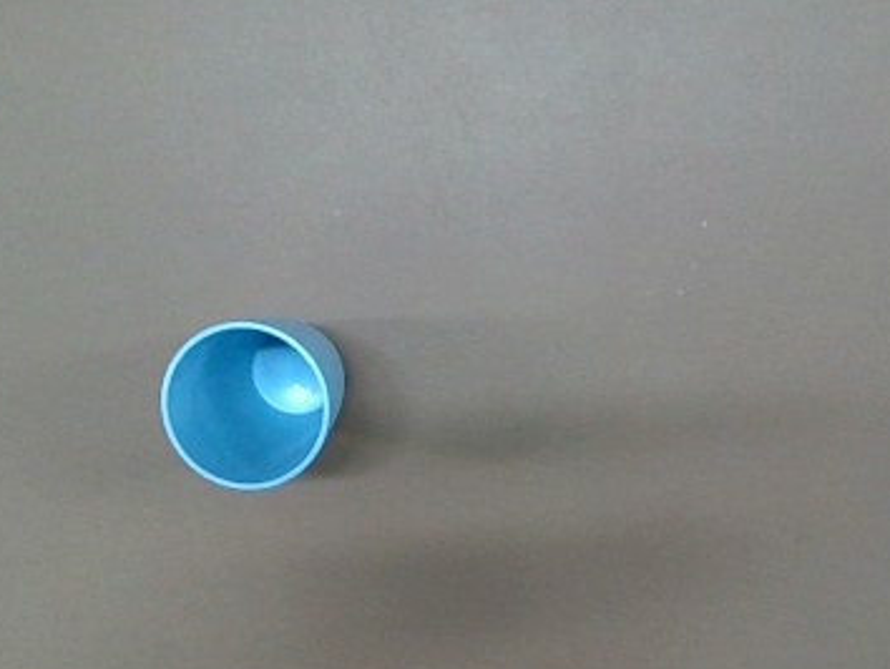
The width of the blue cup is 8.4 centimetres.
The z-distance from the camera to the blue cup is 54.4 centimetres.
